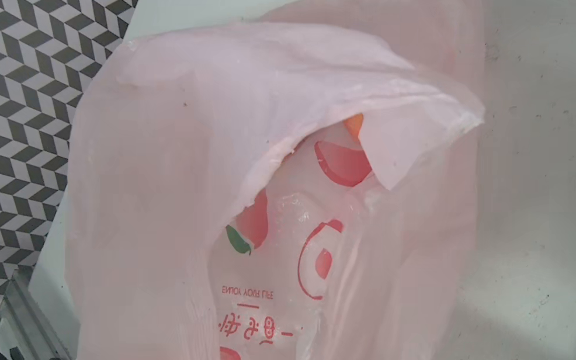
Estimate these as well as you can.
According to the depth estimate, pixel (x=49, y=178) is 600 mm from the camera.
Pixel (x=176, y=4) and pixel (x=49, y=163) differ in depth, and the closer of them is pixel (x=176, y=4).
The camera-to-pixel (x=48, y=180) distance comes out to 594 mm.
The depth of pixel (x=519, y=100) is 238 mm.
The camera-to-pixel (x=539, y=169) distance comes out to 223 mm.
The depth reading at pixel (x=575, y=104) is 221 mm.
